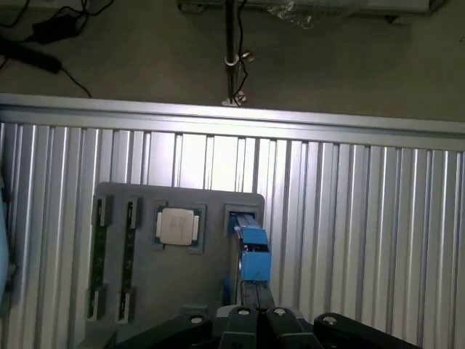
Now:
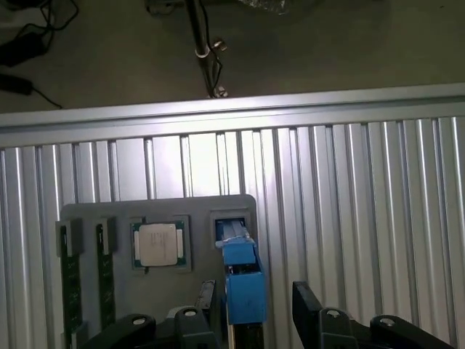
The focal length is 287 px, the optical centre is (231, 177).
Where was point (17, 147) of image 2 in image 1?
[66, 127]
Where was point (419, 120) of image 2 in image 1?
[416, 149]
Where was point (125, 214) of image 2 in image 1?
[152, 197]
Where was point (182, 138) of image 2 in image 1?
[208, 137]
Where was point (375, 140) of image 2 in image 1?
[375, 162]
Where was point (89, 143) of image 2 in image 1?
[128, 131]
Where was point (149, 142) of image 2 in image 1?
[179, 137]
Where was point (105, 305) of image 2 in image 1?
[126, 271]
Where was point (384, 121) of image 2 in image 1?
[385, 147]
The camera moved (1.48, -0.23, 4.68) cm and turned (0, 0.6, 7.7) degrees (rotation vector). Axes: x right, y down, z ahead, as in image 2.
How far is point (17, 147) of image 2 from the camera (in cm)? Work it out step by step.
Match in image 1: (66, 127)
Lens distortion: small
Corrected for the turn = (66, 127) rotated by (0, -0.6, -7.7) degrees = (57, 150)
Parallax in x = 57 − 17 = 40 px
Pixels from centre = 57 − 231 = -174 px
Depth = (focal length × move right − pixels from centre × move ahead) ÷ parallax = (287 × 1.48 − (-174) × 4.68) ÷ 40 = (424.76 − (-814.32)) ÷ 40 = 1239.08 ÷ 40 = 31.0 cm
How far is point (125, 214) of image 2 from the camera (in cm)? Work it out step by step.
Match in image 1: (152, 197)
Lens distortion: small
Corrected for the turn = (152, 197) rotated by (0, -0.6, -7.7) degrees = (152, 208)
Parallax in x = 152 − 125 = 27 px
Pixels from centre = 152 − 231 = -79 px
Depth = (focal length × move right − pixels from centre × move ahead) ÷ parallax = (287 × 1.48 − (-79) × 4.68) ÷ 27 = (424.76 − (-369.72)) ÷ 27 = 794.48 ÷ 27 = 29.4 cm
